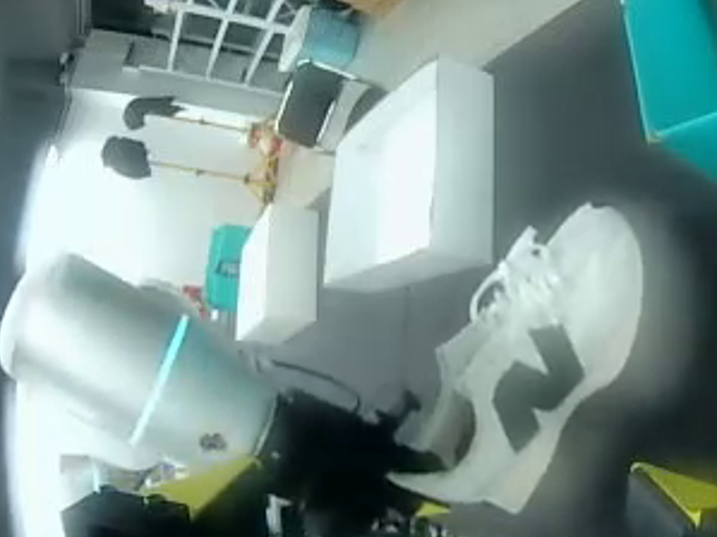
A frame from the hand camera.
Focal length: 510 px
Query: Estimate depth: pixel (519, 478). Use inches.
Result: 15.0 inches, roughly.
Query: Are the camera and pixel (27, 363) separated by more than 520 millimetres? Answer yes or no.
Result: No.
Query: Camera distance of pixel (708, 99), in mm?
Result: 313 millimetres, roughly.
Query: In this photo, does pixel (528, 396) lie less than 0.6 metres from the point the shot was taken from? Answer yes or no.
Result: Yes.
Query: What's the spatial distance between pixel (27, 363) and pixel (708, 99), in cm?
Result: I get 53.1 centimetres.
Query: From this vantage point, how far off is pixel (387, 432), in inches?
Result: 15.5 inches from the camera.
